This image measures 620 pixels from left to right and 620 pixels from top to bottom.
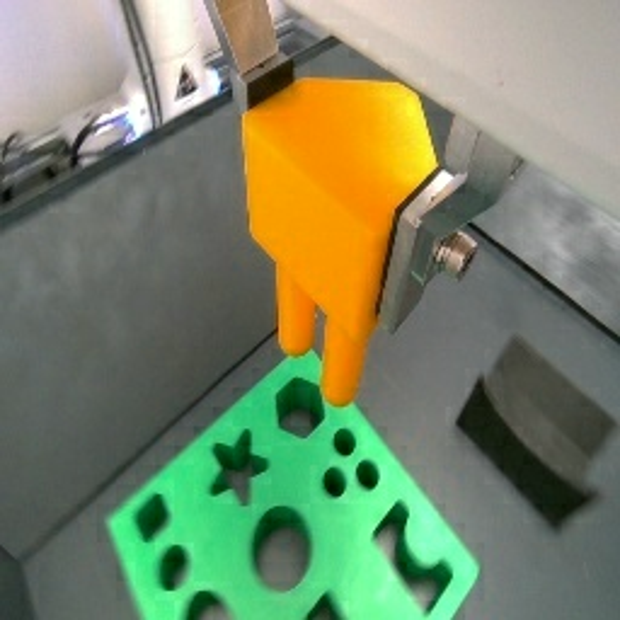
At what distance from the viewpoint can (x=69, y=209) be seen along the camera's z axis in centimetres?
37.0

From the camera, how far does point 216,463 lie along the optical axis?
0.358 meters

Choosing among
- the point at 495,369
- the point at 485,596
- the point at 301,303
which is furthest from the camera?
the point at 495,369

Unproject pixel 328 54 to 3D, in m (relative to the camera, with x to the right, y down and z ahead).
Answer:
(0.035, -0.265, 0.516)

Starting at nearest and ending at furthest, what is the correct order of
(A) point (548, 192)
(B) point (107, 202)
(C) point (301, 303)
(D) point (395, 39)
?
(D) point (395, 39) < (C) point (301, 303) < (B) point (107, 202) < (A) point (548, 192)

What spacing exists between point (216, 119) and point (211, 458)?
0.930 ft

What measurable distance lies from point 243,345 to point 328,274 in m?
0.345

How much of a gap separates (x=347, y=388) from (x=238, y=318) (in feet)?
0.962

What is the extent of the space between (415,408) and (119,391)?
1.069ft

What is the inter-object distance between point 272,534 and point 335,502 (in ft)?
0.244

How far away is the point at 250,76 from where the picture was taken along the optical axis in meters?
0.132

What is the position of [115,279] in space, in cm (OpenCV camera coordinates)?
(-19.5, -2.6, 39.2)

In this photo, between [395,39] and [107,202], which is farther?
[107,202]

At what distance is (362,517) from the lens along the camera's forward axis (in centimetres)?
33.4

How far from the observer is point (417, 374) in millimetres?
460

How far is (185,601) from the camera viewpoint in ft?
0.996

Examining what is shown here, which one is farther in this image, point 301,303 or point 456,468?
point 456,468

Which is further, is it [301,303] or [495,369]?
[495,369]

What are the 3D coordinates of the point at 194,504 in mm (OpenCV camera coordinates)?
(-97, 130, 340)

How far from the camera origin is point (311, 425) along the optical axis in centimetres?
42.7

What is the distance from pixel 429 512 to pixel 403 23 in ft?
1.080

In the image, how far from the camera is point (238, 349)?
0.462 meters

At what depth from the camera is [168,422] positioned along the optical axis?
16.68 inches
